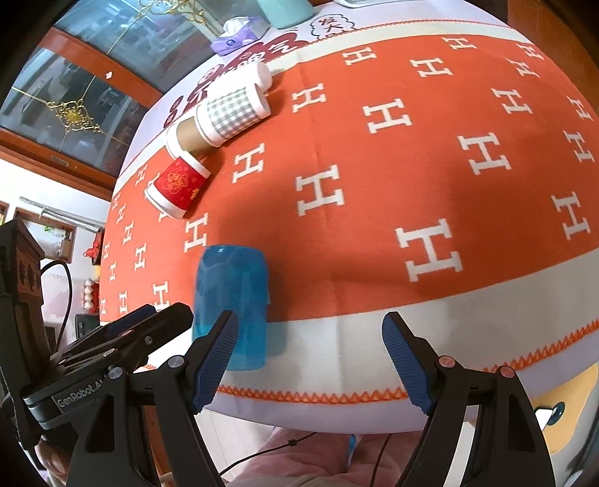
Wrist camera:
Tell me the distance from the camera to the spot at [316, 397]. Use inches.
about 7.3 in
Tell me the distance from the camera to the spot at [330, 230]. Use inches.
about 8.3 in
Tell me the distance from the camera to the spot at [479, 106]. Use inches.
about 6.5 in
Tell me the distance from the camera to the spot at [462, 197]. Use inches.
about 6.6 in
